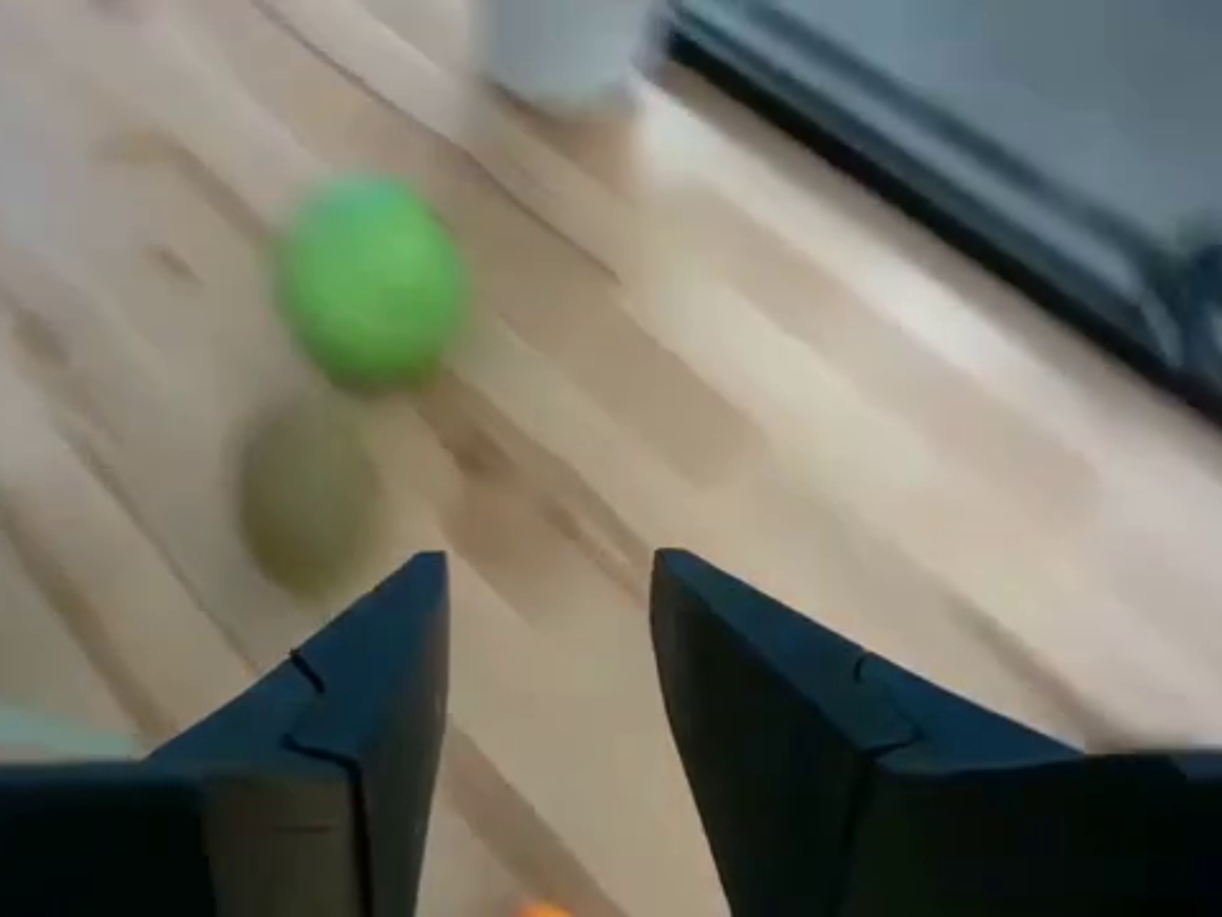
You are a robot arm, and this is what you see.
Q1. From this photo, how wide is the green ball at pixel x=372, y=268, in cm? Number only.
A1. 7.0

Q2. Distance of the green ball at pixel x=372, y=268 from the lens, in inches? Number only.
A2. 12.0

